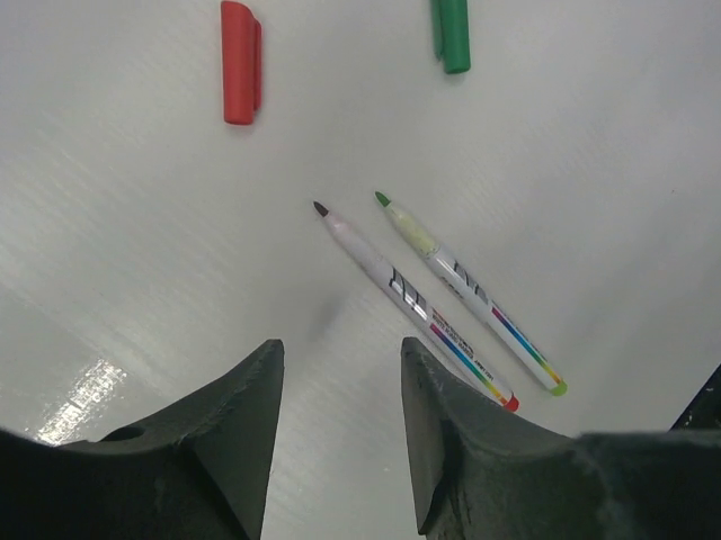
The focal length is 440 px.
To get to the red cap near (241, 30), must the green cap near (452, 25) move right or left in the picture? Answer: left
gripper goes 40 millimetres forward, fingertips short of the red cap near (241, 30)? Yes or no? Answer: yes
